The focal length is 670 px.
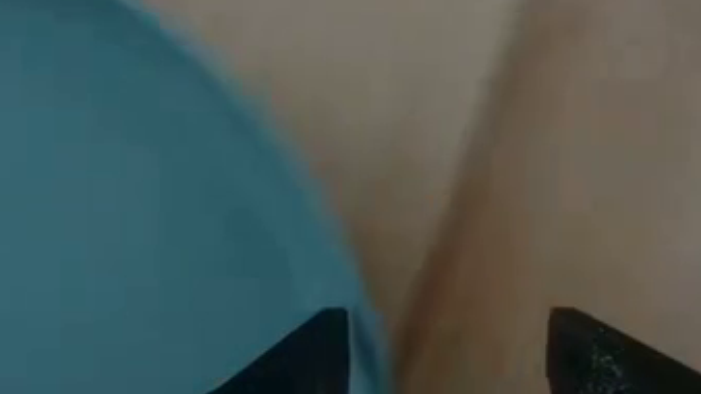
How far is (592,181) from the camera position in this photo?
12.5 cm

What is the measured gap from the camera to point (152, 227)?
12.3cm

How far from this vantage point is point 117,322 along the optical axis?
12.3 cm

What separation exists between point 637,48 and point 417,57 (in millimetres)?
43

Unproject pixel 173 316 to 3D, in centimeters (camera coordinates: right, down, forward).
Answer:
(-3.2, 2.2, 12.3)

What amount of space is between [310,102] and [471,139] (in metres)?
0.031

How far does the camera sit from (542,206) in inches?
4.91

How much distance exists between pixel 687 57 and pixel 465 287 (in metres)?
0.062

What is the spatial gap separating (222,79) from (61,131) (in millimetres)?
30

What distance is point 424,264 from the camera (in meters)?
0.124

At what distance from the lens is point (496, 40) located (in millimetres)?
126

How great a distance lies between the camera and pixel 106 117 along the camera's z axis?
0.403 feet

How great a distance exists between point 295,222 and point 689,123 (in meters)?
0.078

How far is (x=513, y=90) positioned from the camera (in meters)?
0.126

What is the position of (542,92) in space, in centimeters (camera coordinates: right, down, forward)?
(3.6, -2.0, 12.6)

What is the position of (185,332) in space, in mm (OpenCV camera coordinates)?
(-30, 25, 123)

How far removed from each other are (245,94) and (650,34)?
77 millimetres

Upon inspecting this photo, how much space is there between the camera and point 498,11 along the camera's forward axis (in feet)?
0.415
